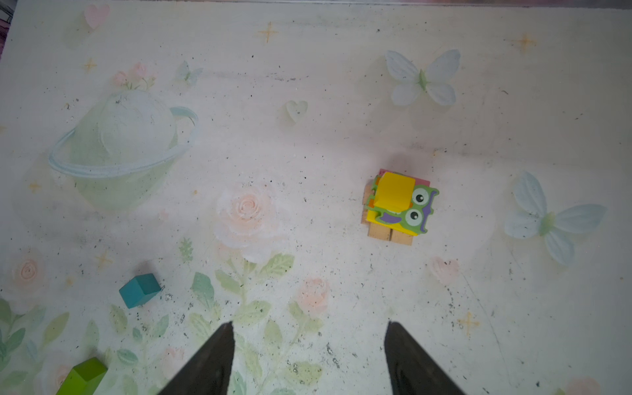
### If a person looks straight into the lens, is the teal block at 141,288 on their left side relative to the yellow block at 393,194?
No

### If a sheet were pulled sideways across the picture so it covered the yellow block at 393,194 before the teal block at 141,288, which side would it come from, left or right?
Right

### With a dark bar growing down from the image's top, would the teal block at 141,288 stay uncovered longer than the yellow block at 393,194?
Yes

